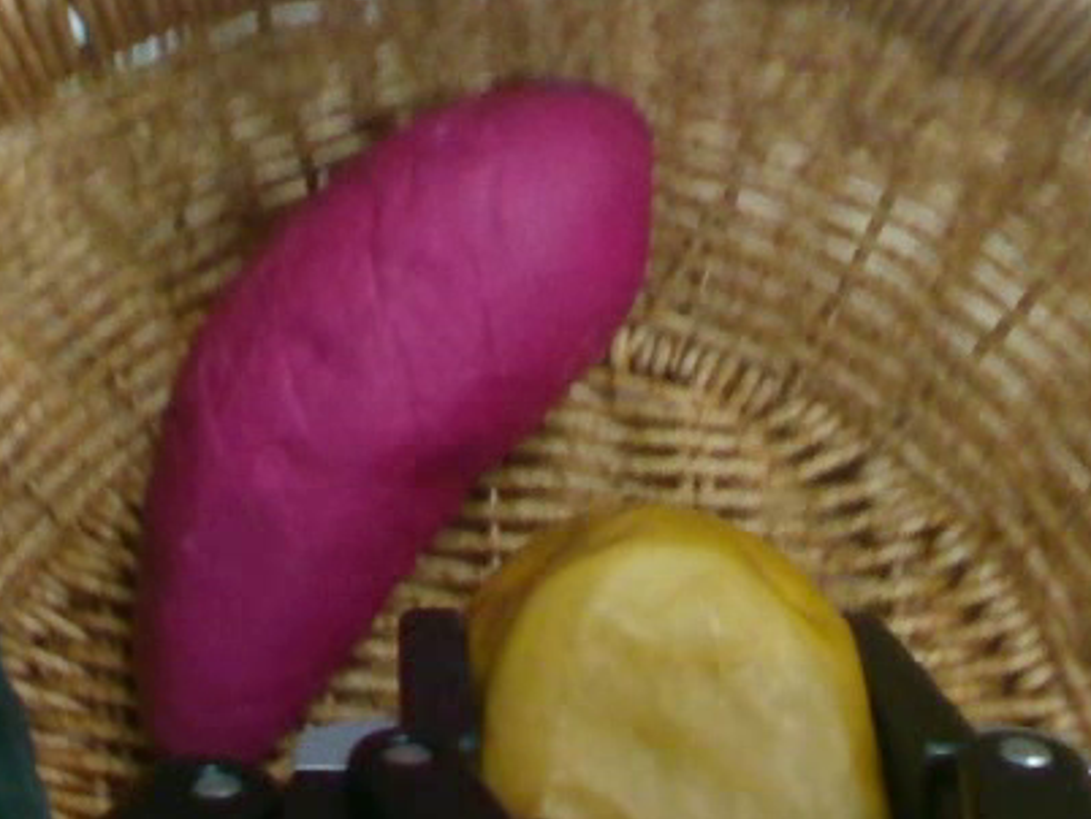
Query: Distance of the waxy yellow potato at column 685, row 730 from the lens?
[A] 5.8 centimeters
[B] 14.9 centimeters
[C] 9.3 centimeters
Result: [B]
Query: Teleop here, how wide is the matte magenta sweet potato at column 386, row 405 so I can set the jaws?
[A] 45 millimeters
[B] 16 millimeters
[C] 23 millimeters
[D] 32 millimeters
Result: [A]
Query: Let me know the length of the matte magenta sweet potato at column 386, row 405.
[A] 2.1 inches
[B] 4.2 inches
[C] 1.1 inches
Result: [B]
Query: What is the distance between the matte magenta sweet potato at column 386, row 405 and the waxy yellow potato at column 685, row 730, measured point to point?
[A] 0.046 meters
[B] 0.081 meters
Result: [B]
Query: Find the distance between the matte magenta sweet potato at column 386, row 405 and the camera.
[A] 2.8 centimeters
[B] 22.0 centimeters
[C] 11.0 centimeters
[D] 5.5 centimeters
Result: [B]
